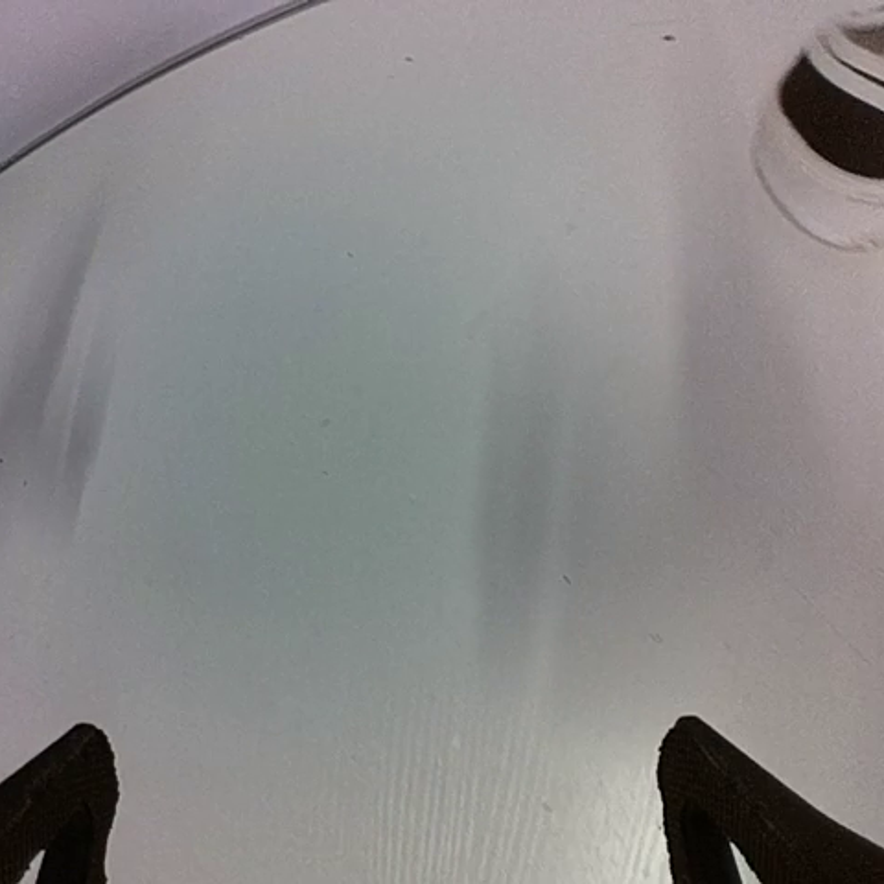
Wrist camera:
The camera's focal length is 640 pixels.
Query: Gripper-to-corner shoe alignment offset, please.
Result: Right 6.4 inches, then up 4.5 inches.
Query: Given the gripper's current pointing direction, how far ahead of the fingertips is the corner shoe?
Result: 4.9 inches.
